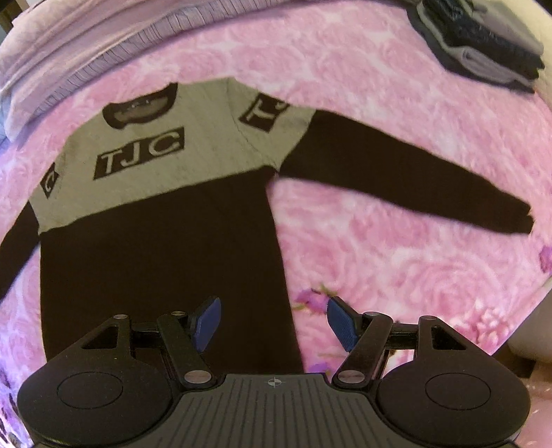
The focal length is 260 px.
**Question:** Need depth of the spot at 387,289 from the camera. Answer in cm. Just the number.
**Answer:** 26.3

**Question:** i need the depth for the spot at 186,175
Answer in cm. Just the number.
**Answer:** 32.3

**Question:** Does the spot at 100,202 appear closer to the camera than the spot at 167,291 in this picture? Write 1 for yes and 0 for no.
**Answer:** 0

**Question:** Let me know the depth of the spot at 243,16. Answer in cm. Just the number.
**Answer:** 47.1

**Question:** Now find how far the spot at 387,289 is from the spot at 186,175. Answer in cm. Just the number.
**Answer:** 28.1

**Question:** camera to the spot at 297,259 distance pls
Answer in cm. Just the number.
**Answer:** 28.1

**Question:** How far is the spot at 344,320 from where the picture was taken? Answer in cm. Just the number.
**Answer:** 10.0

**Question:** Find the distance between the spot at 344,320 and the spot at 100,202. Answer in cm. Just the number.
**Answer:** 36.6

